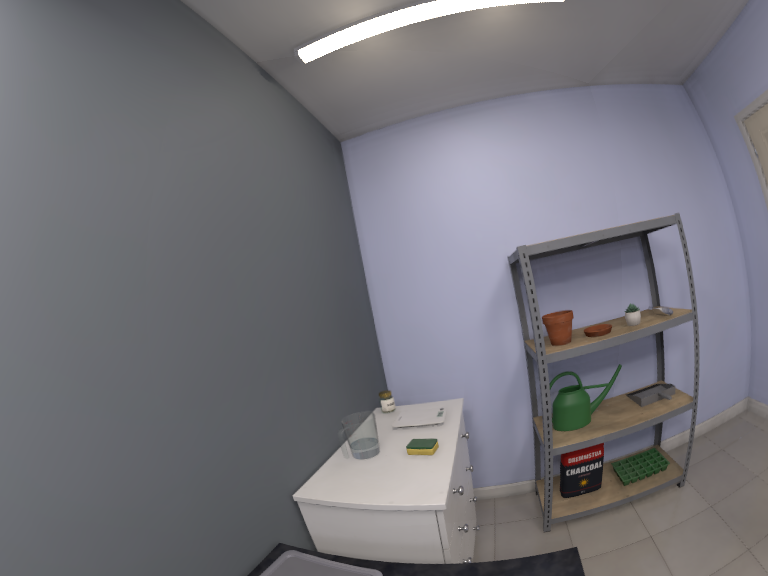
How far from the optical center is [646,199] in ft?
4.240

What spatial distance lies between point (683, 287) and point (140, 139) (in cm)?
254.1

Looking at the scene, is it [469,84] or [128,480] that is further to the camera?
[469,84]

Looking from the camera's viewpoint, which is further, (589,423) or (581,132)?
(581,132)

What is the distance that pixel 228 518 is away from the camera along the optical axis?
19.94 inches

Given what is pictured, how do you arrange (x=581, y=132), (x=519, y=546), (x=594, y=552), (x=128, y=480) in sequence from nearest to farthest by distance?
(x=128, y=480) → (x=594, y=552) → (x=519, y=546) → (x=581, y=132)

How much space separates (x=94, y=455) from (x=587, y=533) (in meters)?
1.916

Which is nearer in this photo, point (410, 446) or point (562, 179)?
point (410, 446)

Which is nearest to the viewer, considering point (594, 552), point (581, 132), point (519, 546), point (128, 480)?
point (128, 480)

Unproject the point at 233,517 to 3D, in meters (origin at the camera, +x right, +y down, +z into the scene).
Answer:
(-0.364, 0.555, 0.521)

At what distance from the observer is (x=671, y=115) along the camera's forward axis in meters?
1.170

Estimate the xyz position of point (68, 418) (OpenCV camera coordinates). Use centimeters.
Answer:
(-51.6, 21.3, 26.6)

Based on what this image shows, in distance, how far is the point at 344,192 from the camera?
175.1 centimetres

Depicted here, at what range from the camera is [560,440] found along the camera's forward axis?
1144 millimetres

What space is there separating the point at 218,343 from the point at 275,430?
1.030 feet

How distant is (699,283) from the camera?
3.827 ft

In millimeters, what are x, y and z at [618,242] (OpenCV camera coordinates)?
(1347, -261, 1364)

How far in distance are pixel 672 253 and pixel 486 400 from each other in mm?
1487

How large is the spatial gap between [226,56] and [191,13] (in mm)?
240

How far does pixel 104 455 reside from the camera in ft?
1.006

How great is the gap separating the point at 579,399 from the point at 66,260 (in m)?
1.838

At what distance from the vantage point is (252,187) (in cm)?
91.2

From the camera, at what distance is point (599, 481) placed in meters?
1.123
